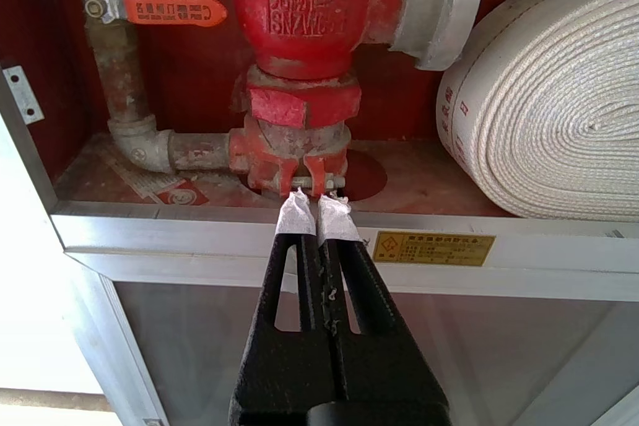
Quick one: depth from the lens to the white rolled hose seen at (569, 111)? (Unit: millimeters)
About 288 millimeters

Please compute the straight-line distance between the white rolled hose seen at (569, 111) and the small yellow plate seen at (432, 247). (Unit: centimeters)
About 13.6 centimeters

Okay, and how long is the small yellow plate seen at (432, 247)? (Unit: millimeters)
About 91 millimeters

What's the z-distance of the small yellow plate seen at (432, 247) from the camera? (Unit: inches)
About 12.7 inches

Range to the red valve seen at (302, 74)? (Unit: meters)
About 0.289 meters

